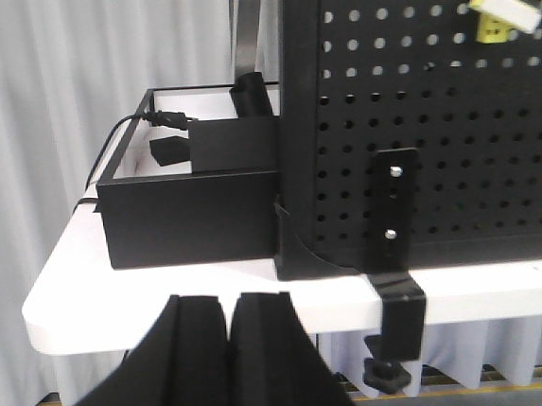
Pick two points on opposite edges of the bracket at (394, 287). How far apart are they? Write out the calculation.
Physical size ≈ 18.1 cm
Endpoints: (393, 393), (397, 149)
Size in pixels = √((397 - 393)² + (393 - 149)²) = 244 px
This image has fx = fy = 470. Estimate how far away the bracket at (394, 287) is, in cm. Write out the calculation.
Distance = focal length × physical size / size in pixels = 470 × 18.1 / 244 = 34.9 cm
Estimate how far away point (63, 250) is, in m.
0.403
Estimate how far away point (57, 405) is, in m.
1.327
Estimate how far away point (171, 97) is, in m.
0.679
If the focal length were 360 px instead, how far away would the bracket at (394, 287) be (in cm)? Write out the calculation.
Distance = focal length × physical size / size in pixels = 360 × 18.1 / 244 = 26.7 cm
